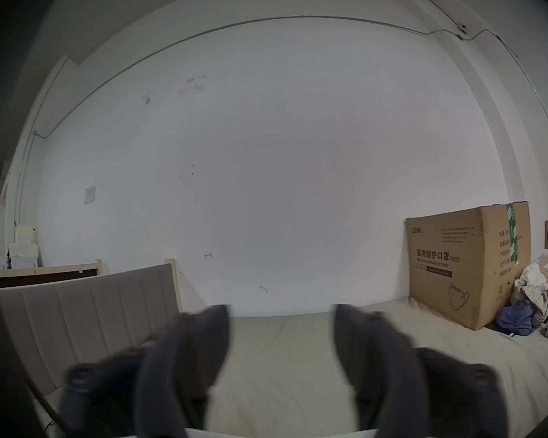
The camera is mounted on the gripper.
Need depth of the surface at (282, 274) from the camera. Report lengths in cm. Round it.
110
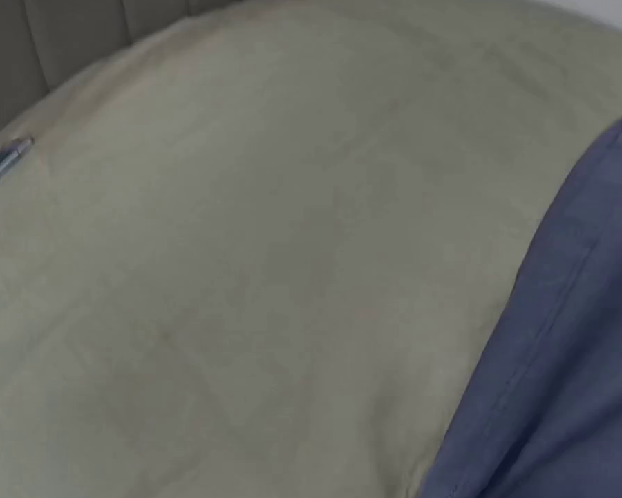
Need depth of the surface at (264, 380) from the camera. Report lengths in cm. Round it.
13
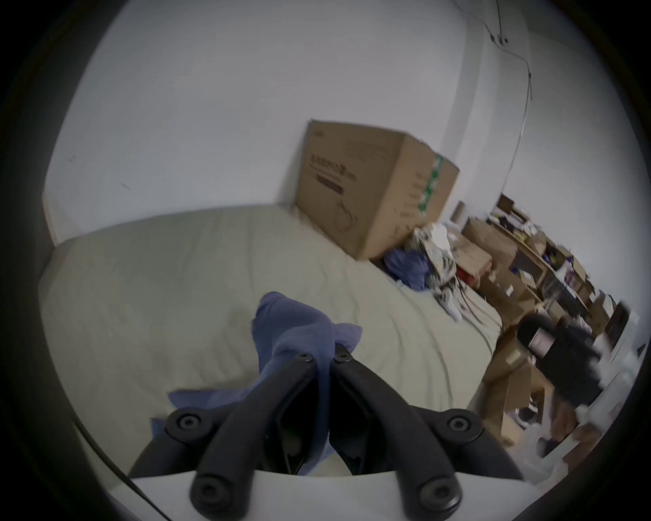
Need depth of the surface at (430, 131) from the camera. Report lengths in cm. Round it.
131
